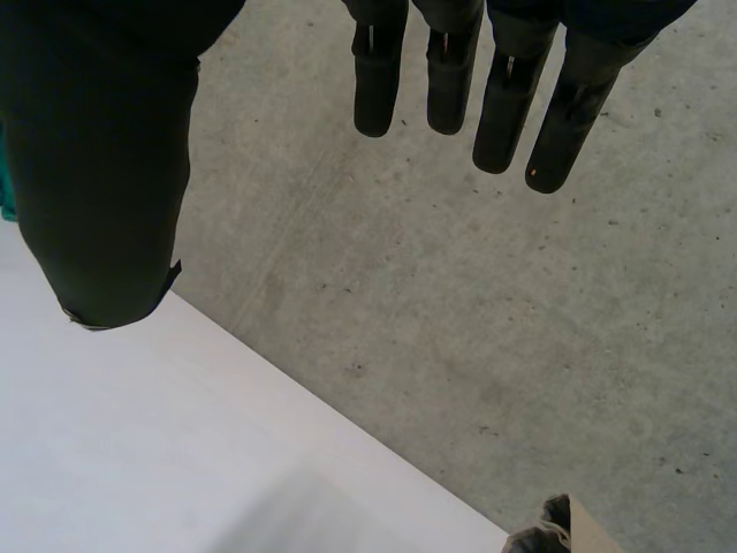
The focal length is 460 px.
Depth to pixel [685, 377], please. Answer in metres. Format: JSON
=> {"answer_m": 0.59}
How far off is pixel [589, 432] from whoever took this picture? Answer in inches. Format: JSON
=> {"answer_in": 24}
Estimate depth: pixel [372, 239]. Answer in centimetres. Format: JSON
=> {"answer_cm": 69}
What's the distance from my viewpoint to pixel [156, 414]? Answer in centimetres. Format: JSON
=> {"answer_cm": 45}
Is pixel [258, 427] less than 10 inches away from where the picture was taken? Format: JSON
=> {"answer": false}
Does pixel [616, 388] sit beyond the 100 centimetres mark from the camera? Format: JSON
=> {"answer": false}
